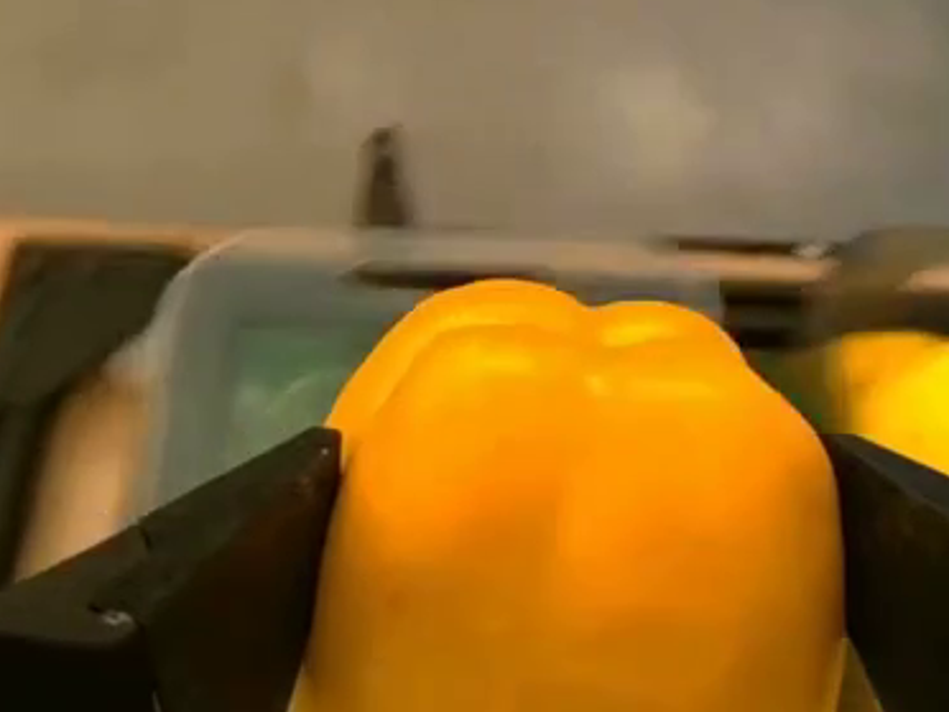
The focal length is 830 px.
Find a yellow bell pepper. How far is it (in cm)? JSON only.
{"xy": [580, 629], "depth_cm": 8.6}
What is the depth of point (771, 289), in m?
0.270
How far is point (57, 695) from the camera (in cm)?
5.2
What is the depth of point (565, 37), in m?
1.405
